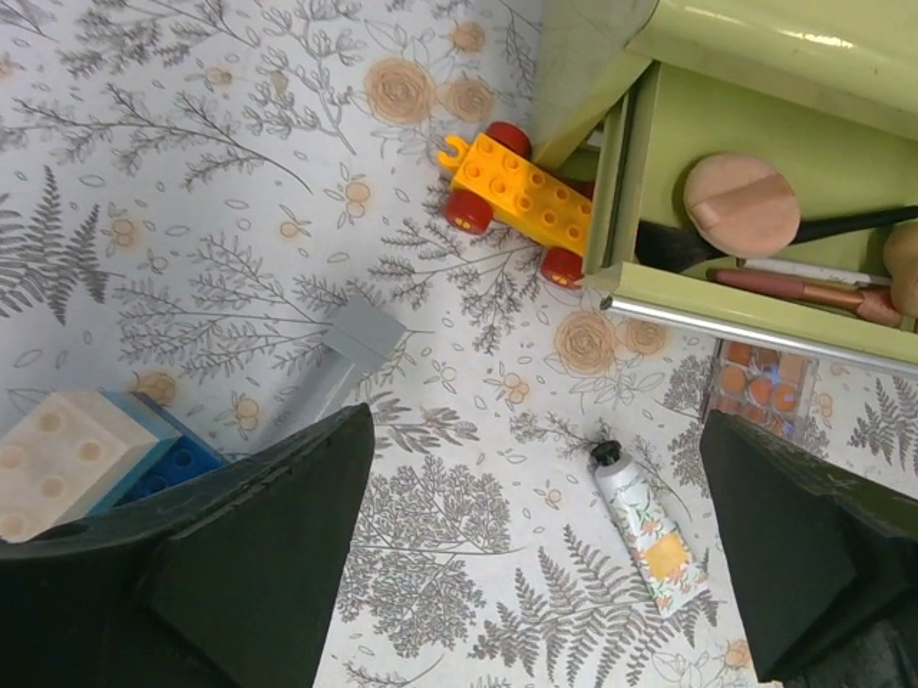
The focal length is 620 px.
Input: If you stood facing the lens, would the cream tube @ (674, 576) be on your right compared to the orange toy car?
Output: no
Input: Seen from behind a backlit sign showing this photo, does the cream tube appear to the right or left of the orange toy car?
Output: left
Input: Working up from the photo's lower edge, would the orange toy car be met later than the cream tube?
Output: yes
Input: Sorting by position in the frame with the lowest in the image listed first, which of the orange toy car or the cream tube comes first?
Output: the cream tube
